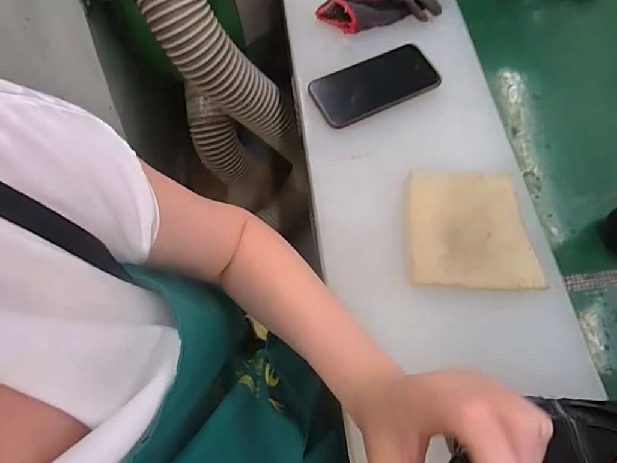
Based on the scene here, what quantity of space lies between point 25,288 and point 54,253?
0.87 inches

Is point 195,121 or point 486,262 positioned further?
point 195,121

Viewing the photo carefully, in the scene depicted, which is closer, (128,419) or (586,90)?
(128,419)

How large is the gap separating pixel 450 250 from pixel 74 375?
1.145ft

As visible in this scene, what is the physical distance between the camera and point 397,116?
50.1 centimetres

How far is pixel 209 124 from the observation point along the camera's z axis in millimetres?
966

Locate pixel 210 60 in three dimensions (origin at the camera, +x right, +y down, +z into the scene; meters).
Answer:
(-0.170, -0.298, 0.714)

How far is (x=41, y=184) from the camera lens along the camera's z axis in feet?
0.65

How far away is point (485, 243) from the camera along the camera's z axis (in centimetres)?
42.9

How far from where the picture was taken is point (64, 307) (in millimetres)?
205

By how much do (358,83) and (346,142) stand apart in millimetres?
83

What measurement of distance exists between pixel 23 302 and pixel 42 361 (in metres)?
0.03

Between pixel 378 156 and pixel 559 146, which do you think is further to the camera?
pixel 559 146

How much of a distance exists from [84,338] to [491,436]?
19.7 cm

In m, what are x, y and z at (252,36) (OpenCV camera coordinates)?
(-0.125, -0.437, 0.921)

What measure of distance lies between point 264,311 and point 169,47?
54.8 cm

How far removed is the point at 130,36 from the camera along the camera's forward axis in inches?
34.06

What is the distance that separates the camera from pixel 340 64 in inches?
20.64

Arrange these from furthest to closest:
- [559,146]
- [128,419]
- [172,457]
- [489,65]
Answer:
[489,65], [559,146], [172,457], [128,419]

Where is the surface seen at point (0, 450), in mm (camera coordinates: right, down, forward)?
(-131, 93, 175)

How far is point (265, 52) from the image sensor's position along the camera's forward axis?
956 millimetres

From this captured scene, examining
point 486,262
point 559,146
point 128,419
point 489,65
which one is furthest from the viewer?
point 489,65

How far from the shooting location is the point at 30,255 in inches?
7.68
